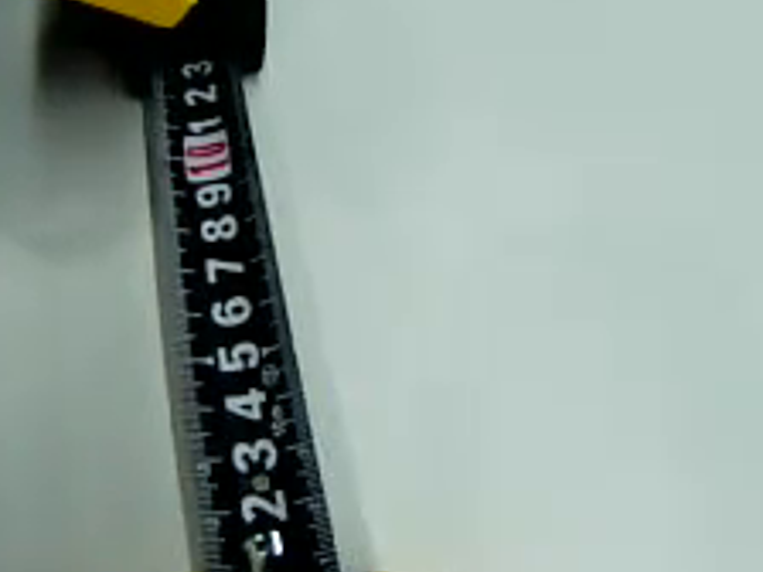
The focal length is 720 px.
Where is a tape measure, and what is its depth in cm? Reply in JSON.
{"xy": [260, 522], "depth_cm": 11.5}
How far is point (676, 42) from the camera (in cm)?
18.9
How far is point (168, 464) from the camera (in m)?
0.141
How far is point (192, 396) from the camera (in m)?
0.130
